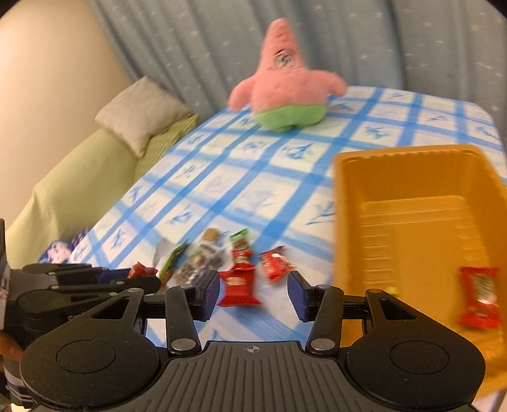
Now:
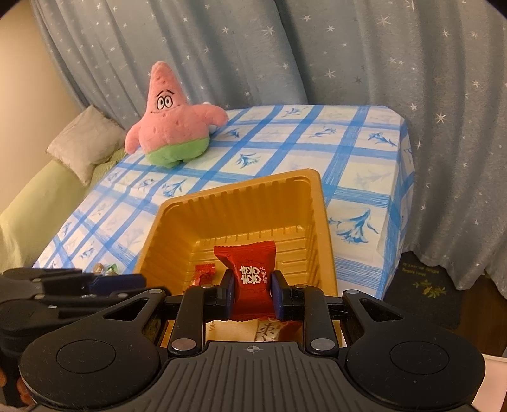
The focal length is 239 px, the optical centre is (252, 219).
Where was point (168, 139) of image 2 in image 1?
[294, 99]
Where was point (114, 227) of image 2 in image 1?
[220, 189]
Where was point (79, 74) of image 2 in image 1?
[134, 43]
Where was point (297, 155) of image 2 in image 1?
[425, 135]
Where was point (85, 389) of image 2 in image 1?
on the gripper
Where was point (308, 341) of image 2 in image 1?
on the gripper
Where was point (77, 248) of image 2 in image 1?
[160, 214]
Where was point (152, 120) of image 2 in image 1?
[274, 77]
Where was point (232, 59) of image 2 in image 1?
[323, 36]
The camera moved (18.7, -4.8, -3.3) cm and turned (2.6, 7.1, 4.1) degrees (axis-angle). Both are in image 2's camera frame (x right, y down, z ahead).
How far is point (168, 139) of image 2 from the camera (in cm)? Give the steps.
Match in image 1: (294, 99)
Lens distortion: too large to triangulate
Depth by eye ≈ 45.7 cm
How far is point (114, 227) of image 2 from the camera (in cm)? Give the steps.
Match in image 1: (220, 189)
Lens distortion: too large to triangulate
Depth by eye ≈ 46.0 cm
